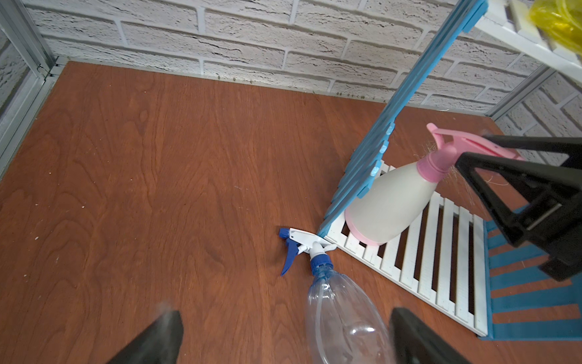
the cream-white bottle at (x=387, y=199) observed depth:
29.7 cm
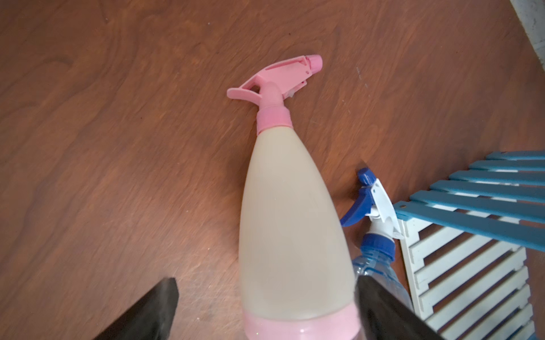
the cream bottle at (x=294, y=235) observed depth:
11.5 cm
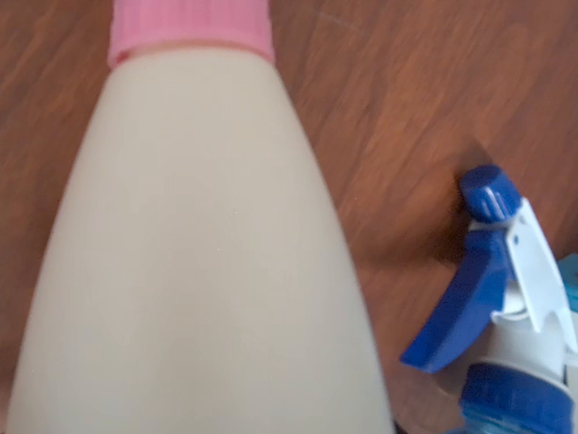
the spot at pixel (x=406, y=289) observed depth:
15.9 cm
